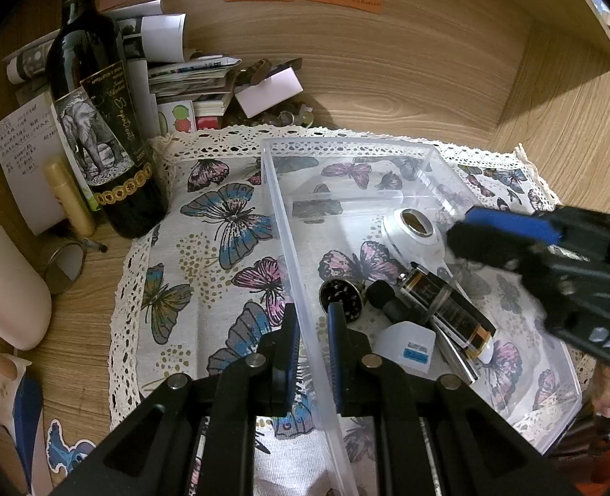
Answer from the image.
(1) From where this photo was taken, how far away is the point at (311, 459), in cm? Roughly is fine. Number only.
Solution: 11
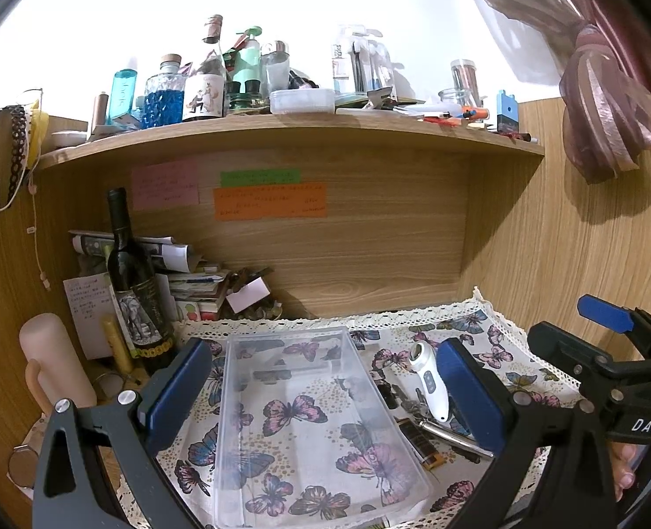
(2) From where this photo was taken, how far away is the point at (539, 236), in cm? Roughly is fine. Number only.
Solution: 34
